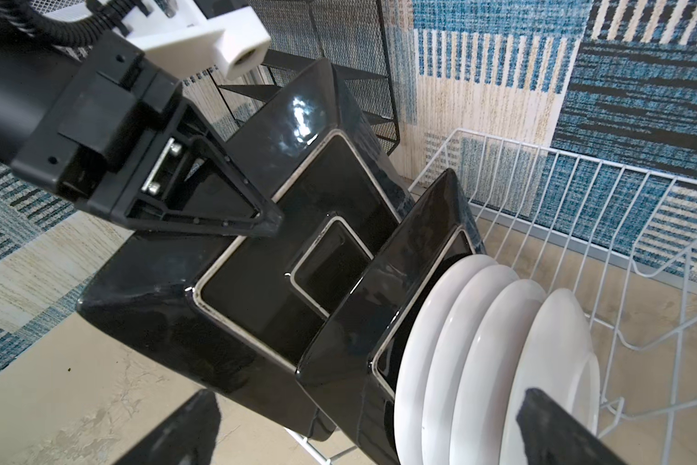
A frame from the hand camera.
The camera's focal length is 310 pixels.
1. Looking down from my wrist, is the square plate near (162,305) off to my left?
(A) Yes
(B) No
A
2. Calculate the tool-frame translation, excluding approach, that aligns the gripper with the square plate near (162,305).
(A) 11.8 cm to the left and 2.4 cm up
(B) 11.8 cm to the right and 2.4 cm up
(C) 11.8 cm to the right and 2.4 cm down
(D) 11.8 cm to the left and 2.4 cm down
D
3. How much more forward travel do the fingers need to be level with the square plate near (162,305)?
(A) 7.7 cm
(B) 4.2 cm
A
